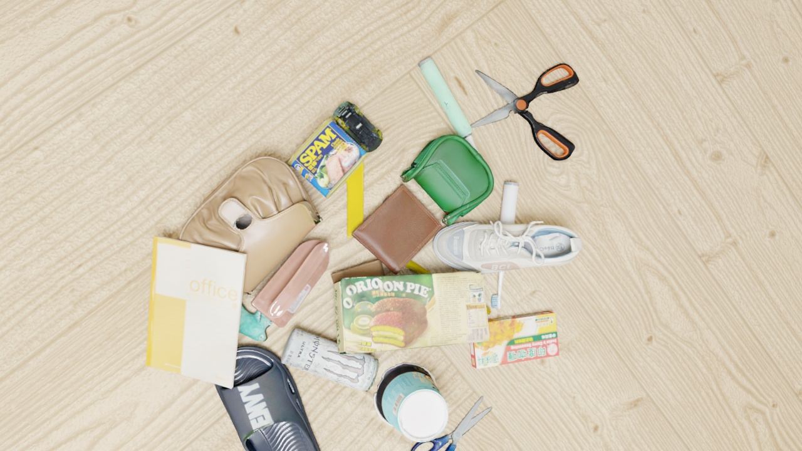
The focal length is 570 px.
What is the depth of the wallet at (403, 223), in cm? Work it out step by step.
Edge pixels: (373, 255), (424, 205)
Physical span across the view: about 11.7 cm
Span in pixels = sqrt((424 - 373)^2 + (255 - 205)^2) = 71 px
Distance = focal length * physical span / span in pixels = 570 * 11.7 / 71 = 93.9 cm
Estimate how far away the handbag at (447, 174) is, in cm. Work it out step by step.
Edge pixels: (423, 148), (478, 205)
Physical span across the view: about 13.1 cm
Span in pixels = sqrt((478 - 423)^2 + (205 - 148)^2) = 79 px
Distance = focal length * physical span / span in pixels = 570 * 13.1 / 79 = 94.5 cm
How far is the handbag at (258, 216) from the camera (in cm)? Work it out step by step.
Edge pixels: (192, 242), (278, 158)
Physical span across the view: about 18.1 cm
Span in pixels = sqrt((278 - 192)^2 + (242 - 158)^2) = 120 px
Distance = focal length * physical span / span in pixels = 570 * 18.1 / 120 = 86.0 cm
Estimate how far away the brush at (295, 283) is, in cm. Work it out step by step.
Edge pixels: (326, 241), (266, 317)
Physical span across the view: about 14.8 cm
Span in pixels = sqrt((326 - 266)^2 + (317 - 241)^2) = 97 px
Distance = focal length * physical span / span in pixels = 570 * 14.8 / 97 = 87.0 cm
